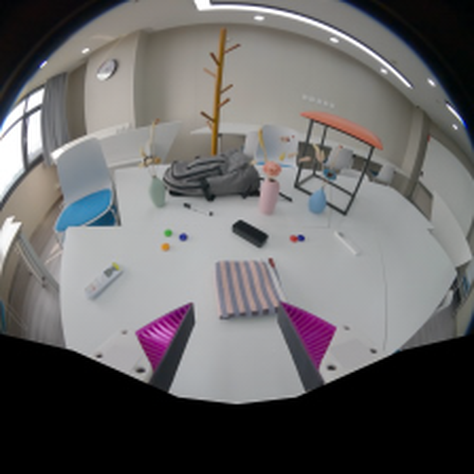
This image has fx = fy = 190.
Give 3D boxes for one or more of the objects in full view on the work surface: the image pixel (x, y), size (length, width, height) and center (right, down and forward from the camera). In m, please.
- white remote control: [108, 276]; [0.152, 0.054, 0.026]; [-0.420, 0.144, 0.456] m
- striped cloth: [250, 288]; [0.175, 0.172, 0.029]; [0.033, 0.143, 0.508] m
- black case: [242, 229]; [0.127, 0.056, 0.032]; [0.045, -0.007, 0.664] m

